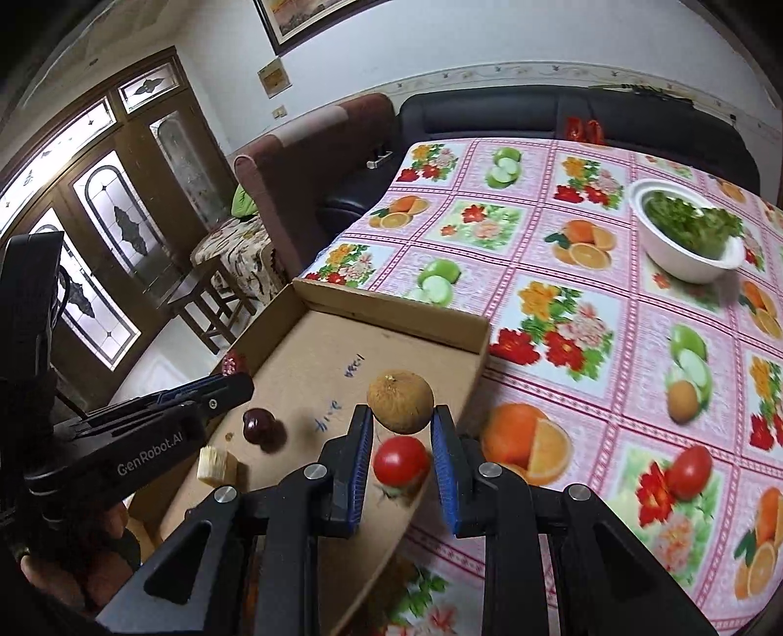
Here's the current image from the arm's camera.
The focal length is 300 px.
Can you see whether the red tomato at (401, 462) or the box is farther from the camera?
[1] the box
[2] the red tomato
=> [1] the box
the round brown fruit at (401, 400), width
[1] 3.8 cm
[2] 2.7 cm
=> [2] 2.7 cm
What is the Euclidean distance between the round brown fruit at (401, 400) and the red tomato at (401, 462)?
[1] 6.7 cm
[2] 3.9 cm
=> [1] 6.7 cm
